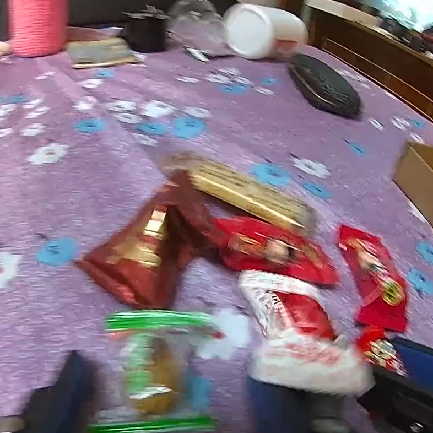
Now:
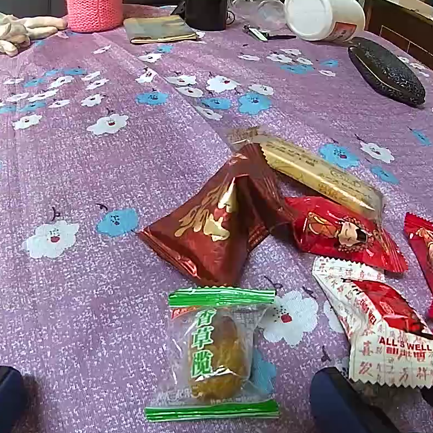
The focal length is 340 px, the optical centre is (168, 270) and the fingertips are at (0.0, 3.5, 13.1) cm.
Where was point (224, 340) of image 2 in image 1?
[159, 360]
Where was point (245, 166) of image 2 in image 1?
[175, 193]
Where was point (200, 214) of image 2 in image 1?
[131, 242]
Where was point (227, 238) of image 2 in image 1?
[158, 263]
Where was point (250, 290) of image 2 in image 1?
[181, 311]
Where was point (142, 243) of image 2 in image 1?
[81, 271]
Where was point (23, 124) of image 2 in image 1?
out of view
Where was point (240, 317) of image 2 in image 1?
[173, 337]
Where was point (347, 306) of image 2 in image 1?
[267, 314]
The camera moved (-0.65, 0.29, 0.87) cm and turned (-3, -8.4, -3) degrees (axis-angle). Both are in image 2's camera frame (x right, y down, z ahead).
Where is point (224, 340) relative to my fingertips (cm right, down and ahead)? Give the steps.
Same point in image 1: (159, 360)
Lens distortion: too large to triangulate
Depth by eye ≈ 10.6 cm
Right of the camera = (x - centre x) × depth / focal length = (224 - 168) × 10.6 / 340 = 1.7 cm
Down from the camera = (y - centre y) × depth / focal length = (340 - 270) × 10.6 / 340 = 2.2 cm
Offset = (right, down, depth) - fingertips = (1.7, 2.2, 10.6) - (0.0, 3.5, 13.1) = (1.7, -1.3, -2.5) cm
Between the fingers? no
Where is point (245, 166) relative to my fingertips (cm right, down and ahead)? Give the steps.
Same point in image 1: (175, 193)
Lens distortion: too large to triangulate
Depth by eye ≈ 13.5 cm
Right of the camera ≈ 3.2 cm
Down from the camera ≈ -4.3 cm
Offset = (right, down, depth) - fingertips = (3.2, -4.3, 13.5) - (0.0, 3.5, 13.1) = (3.2, -7.8, 0.4) cm
Between the fingers? no
